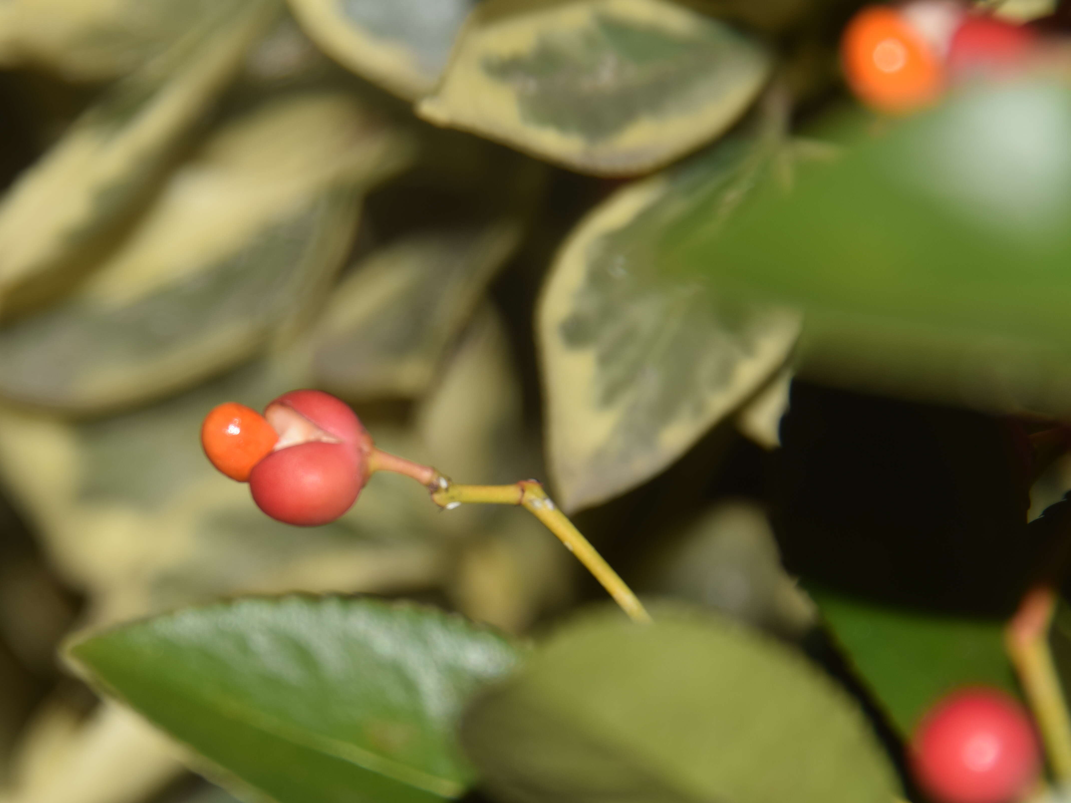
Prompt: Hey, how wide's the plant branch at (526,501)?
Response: 0.2 centimeters.

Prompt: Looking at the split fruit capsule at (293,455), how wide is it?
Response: 0.8 centimeters.

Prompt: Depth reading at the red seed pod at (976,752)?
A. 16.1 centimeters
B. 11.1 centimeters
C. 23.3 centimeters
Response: B

